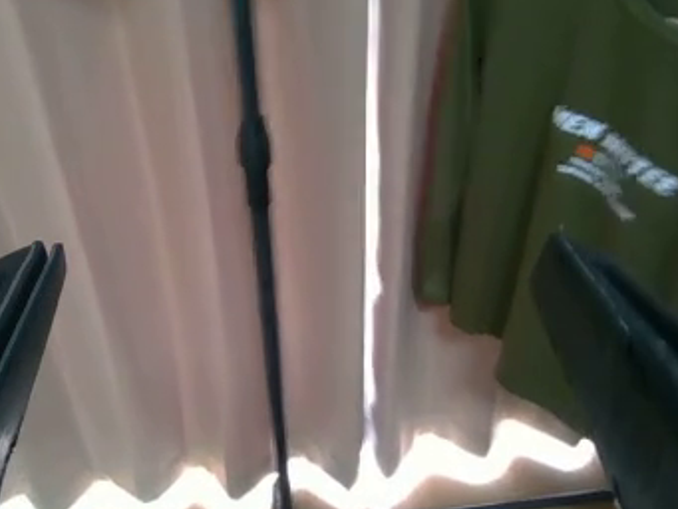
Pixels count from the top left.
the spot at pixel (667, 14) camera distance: 517 millimetres
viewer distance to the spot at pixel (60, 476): 1028 millimetres
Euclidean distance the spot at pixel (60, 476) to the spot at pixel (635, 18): 1015 millimetres
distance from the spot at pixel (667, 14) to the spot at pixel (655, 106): 67 millimetres
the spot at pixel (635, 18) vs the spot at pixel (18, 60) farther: The spot at pixel (18, 60)
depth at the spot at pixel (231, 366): 943 millimetres
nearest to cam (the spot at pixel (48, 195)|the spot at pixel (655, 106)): The spot at pixel (655, 106)
